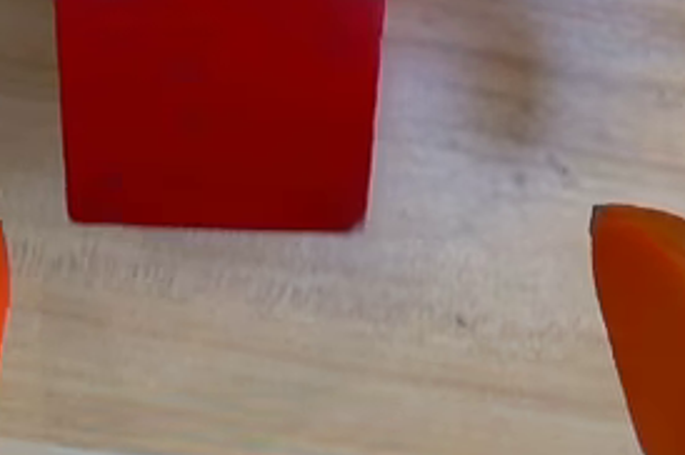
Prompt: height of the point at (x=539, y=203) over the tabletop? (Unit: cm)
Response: 0.0

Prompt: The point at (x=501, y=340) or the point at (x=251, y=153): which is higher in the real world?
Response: point at (x=251, y=153)

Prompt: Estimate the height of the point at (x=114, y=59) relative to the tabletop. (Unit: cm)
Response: 4.0

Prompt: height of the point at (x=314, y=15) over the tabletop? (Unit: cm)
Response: 4.0

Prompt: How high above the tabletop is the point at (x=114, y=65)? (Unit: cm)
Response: 4.0

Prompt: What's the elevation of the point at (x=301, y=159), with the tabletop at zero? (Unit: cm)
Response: 4.0

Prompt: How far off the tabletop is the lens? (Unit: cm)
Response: 15.6

